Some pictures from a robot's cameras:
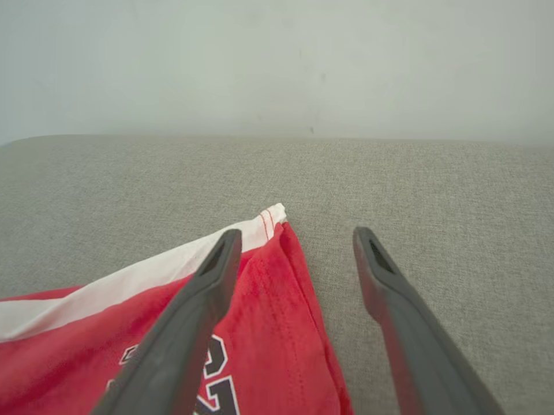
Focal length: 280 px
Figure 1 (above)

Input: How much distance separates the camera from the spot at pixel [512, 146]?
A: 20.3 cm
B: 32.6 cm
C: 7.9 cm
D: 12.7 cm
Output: A
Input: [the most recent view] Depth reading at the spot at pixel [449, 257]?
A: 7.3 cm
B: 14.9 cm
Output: B
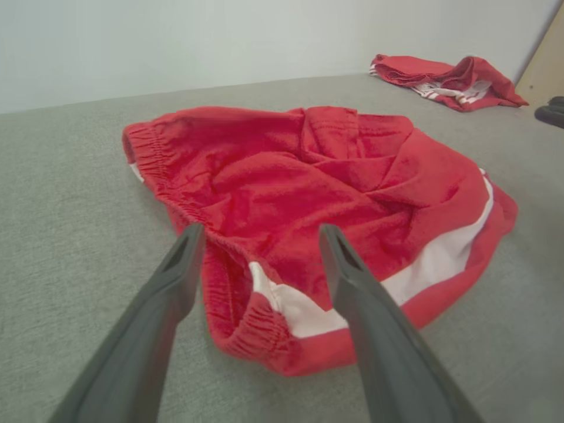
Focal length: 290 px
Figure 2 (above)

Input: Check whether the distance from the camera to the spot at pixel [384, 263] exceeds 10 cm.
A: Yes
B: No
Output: A
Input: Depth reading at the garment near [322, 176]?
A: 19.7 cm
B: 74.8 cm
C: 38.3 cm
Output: A
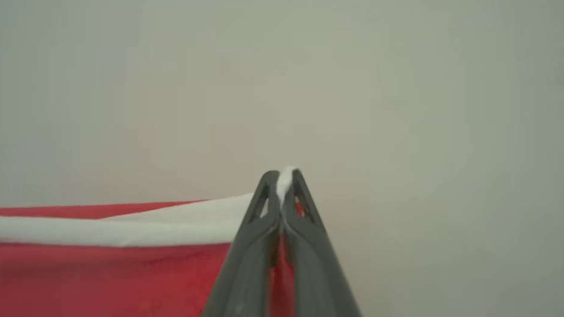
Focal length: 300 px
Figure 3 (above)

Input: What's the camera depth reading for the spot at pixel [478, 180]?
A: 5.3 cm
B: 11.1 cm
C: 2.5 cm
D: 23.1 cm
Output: D
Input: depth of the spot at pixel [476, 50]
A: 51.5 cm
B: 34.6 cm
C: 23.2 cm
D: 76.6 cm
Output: C
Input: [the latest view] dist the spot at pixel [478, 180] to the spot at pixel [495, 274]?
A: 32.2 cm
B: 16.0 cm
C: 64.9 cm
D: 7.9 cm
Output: D
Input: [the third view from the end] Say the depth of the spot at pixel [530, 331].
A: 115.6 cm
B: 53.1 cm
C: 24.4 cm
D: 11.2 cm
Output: D
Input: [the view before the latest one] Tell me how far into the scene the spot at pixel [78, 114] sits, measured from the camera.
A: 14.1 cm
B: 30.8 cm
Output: B
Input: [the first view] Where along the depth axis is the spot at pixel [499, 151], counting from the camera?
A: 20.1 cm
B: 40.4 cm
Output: A
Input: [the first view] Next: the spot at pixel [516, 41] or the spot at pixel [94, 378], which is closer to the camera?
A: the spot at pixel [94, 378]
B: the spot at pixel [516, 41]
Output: A
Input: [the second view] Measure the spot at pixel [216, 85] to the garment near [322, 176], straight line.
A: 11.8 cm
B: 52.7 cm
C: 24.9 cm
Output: B
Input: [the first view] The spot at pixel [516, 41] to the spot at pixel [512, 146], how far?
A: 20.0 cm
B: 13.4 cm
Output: A
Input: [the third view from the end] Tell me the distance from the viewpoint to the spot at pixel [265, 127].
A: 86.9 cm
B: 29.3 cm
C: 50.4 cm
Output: C
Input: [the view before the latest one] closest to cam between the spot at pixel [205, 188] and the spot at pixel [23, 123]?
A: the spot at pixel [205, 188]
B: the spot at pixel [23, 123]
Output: A
